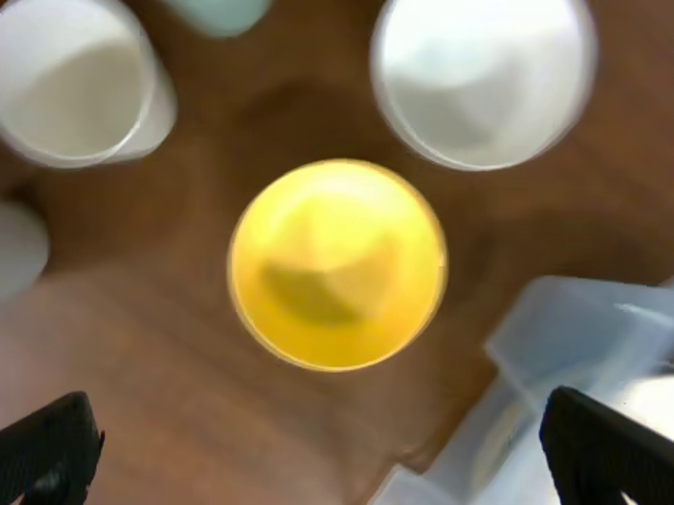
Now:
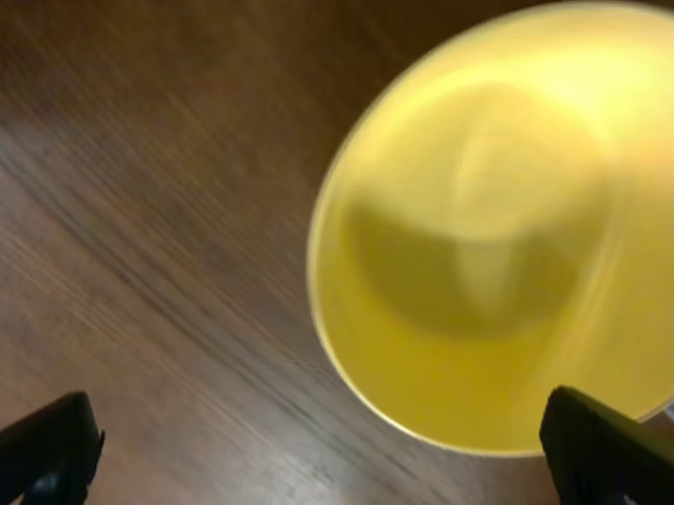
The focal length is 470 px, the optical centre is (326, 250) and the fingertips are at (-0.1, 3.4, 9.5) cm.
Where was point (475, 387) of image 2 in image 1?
[344, 340]
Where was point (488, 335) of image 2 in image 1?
[353, 316]
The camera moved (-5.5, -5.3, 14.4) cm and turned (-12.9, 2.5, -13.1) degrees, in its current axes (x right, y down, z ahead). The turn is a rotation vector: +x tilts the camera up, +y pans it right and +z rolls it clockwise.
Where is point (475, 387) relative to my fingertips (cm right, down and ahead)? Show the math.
In image 1: (344, 340)
Lens distortion: small
Without the rotation = (344, 340) rotated by (12.9, -2.5, 13.1) degrees = (315, 233)
Disparity in x = 315 - 475 = -160 px
Pixels from centre = 315 - 326 = -11 px
Depth = (focal length * move right - pixels from centre * move ahead) / disparity = (470 * (-5.5) - (-11) * 14.4) / (-160) = (-2585 - (-158.4)) / (-160) = -2426.6 / (-160) = 15.2 cm
Right of the camera = (x - centre x) * depth / focal length = (475 - 326) * 15.2 / 470 = 4.8 cm
Down from the camera = (y - centre y) * depth / focal length = (387 - 250) * 15.2 / 470 = 4.4 cm
Offset = (right, down, depth) - fingertips = (4.8, 4.4, 15.2) - (-0.1, 3.4, 9.5) = (4.9, 1.0, 5.7) cm
Between the fingers? no
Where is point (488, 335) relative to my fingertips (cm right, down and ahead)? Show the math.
In image 1: (353, 316)
Lens distortion: small
Without the rotation = (353, 316) rotated by (12.9, -2.5, 13.1) degrees = (329, 213)
Disparity in x = 329 - 488 = -159 px
Pixels from centre = 329 - 326 = 3 px
Depth = (focal length * move right - pixels from centre * move ahead) / disparity = (470 * (-5.5) - 3 * 14.4) / (-159) = (-2585 - 43.2) / (-159) = -2628.2 / (-159) = 16.5 cm
Right of the camera = (x - centre x) * depth / focal length = (488 - 326) * 16.5 / 470 = 5.7 cm
Down from the camera = (y - centre y) * depth / focal length = (335 - 250) * 16.5 / 470 = 3.0 cm
Offset = (right, down, depth) - fingertips = (5.7, 3.0, 16.5) - (-0.1, 3.4, 9.5) = (5.8, -0.4, 7.0) cm
Between the fingers? no
